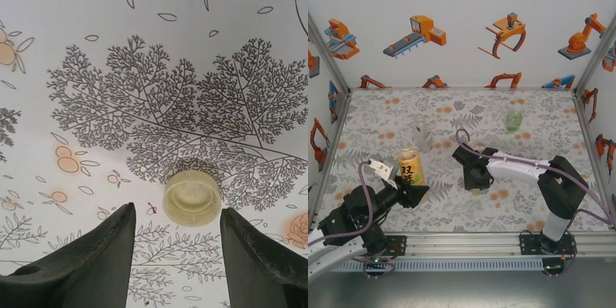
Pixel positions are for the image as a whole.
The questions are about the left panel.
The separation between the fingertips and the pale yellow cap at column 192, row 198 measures 1 in.
